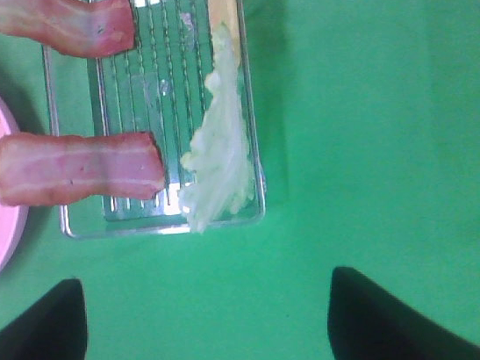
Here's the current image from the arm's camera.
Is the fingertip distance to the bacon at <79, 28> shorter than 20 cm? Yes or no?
no

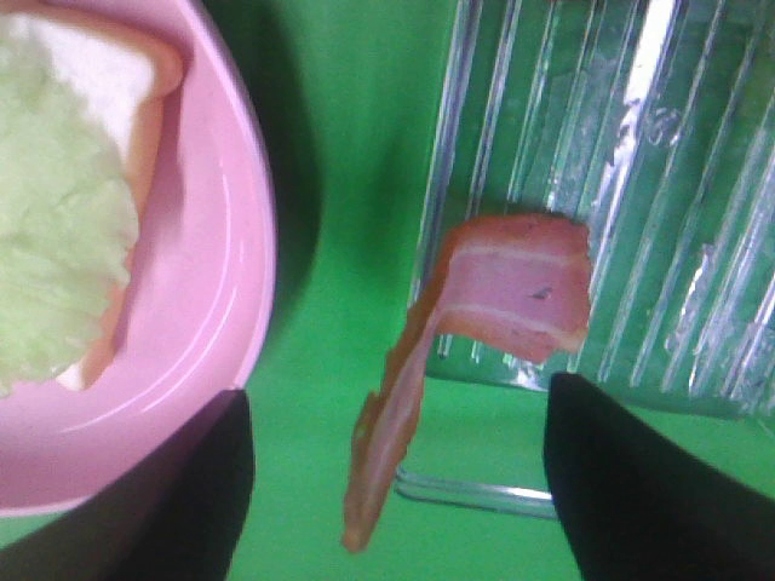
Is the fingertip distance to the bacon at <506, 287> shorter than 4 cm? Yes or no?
no

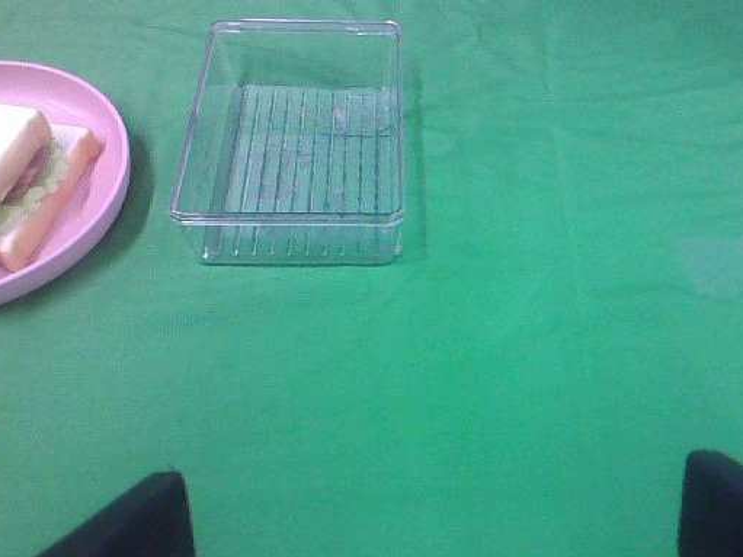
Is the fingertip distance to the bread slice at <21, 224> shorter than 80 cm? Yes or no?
yes

